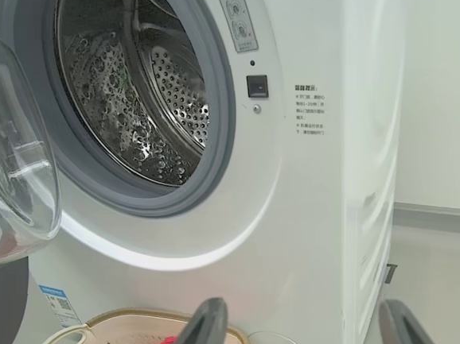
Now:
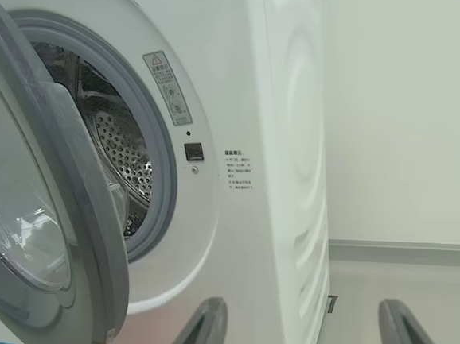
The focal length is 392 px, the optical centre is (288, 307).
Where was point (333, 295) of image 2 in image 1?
[392, 264]
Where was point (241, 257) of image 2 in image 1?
[302, 216]
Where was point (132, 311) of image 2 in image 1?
[178, 268]
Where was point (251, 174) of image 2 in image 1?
[325, 116]
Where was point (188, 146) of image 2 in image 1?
[251, 79]
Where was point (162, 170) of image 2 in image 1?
[219, 108]
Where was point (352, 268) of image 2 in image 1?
[416, 235]
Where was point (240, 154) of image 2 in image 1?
[314, 90]
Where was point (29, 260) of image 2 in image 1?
[76, 205]
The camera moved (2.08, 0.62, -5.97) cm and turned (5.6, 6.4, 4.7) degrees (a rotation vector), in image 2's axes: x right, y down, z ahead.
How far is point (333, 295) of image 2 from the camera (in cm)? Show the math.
Same point in image 1: (392, 264)
Lens distortion: small
With the camera's turn undone = (392, 264) rotated by (-5.6, -6.4, -4.7) degrees = (344, 297)
Disparity in x = 344 − 333 = 11 px
Pixels from centre = 344 − 288 = 56 px
Depth = (focal length × move right − pixels from centre × move ahead) ÷ disparity = (392 × 2.08 − 56 × (-5.97)) ÷ 11 = (815.36 − (-334.32)) ÷ 11 = 1149.68 ÷ 11 = 104.5 cm
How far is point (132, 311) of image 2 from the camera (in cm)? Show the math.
Same point in image 1: (178, 268)
Lens distortion: small
With the camera's turn undone = (178, 268) rotated by (-5.6, -6.4, -4.7) degrees = (128, 317)
Disparity in y = 317 − 311 = 6 px, too small to triangulate
Estimated depth ≈ 60.3 cm
